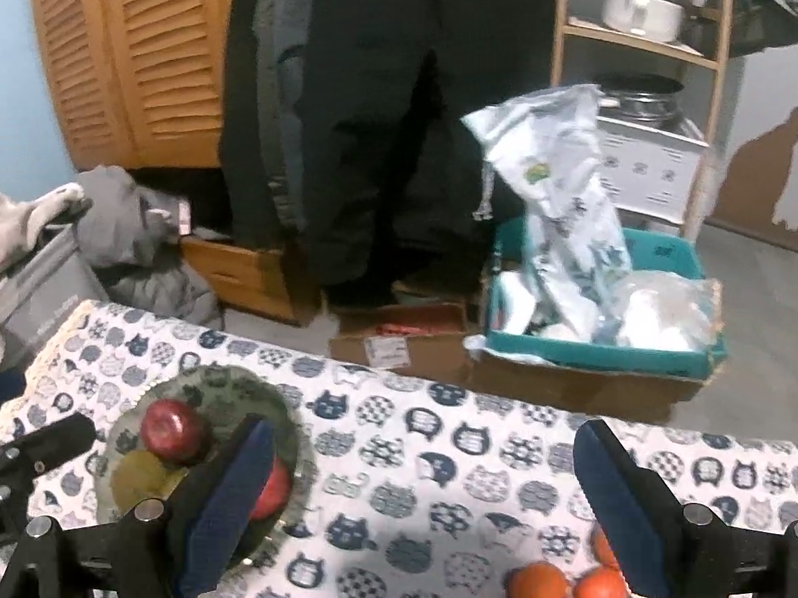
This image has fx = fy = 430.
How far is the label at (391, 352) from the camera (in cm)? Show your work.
Actual size ≈ 8.1 cm
Endpoints: (365, 352), (409, 352)
Size in pixels = 409 − 365 = 44 px
Distance from the camera = focal length × actual size ÷ size in pixels = 430 × 8.1 ÷ 44 = 79.2 cm
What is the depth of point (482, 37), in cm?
49.3
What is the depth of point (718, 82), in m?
0.51
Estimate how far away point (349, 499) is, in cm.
35.3
